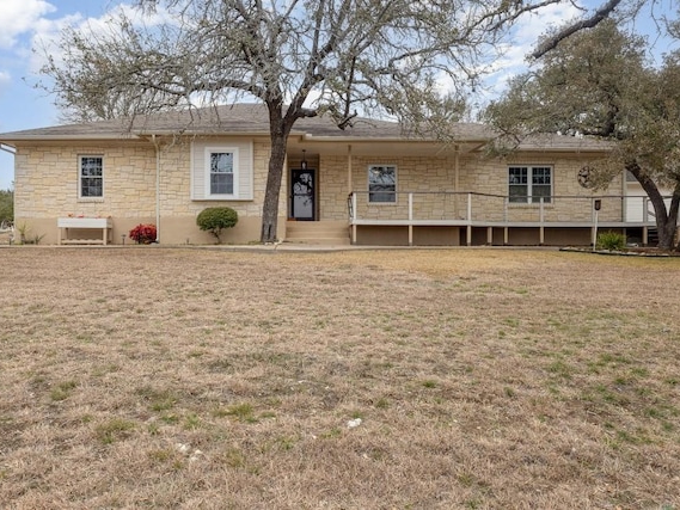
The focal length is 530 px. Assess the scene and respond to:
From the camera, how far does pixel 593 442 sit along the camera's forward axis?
112 inches

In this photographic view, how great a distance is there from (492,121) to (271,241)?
7.57m

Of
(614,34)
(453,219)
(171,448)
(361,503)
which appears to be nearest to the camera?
(361,503)

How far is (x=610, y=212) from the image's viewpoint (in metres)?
18.5

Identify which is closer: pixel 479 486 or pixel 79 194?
pixel 479 486

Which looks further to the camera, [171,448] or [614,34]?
[614,34]

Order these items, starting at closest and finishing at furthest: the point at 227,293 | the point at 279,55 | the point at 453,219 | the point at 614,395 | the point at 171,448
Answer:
1. the point at 171,448
2. the point at 614,395
3. the point at 227,293
4. the point at 279,55
5. the point at 453,219

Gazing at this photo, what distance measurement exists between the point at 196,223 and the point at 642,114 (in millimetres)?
12149

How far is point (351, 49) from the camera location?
1208 cm

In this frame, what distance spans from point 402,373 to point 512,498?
1.66 m

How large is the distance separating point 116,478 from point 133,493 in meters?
0.17

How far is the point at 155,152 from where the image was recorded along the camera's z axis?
16.1 metres

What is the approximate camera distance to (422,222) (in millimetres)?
16013

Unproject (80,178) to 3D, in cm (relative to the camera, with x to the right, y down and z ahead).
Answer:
(-785, -231, 1606)

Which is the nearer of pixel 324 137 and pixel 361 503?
pixel 361 503

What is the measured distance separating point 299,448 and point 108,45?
12.5m

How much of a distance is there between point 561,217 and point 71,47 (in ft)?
50.4

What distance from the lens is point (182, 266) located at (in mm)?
9734

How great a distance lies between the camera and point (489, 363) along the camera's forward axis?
4169 mm

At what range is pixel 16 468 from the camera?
2405 mm

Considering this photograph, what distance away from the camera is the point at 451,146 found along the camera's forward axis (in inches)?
656

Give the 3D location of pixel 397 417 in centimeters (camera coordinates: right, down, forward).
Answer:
(33, 94, 311)

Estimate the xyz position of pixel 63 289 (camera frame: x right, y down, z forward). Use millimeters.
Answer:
(-3707, 465, 7118)
